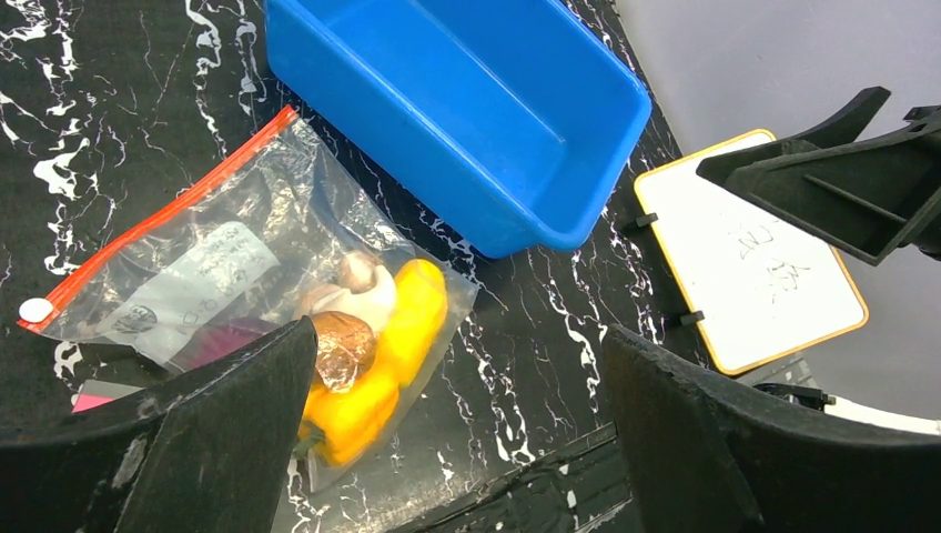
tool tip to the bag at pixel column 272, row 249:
34 cm
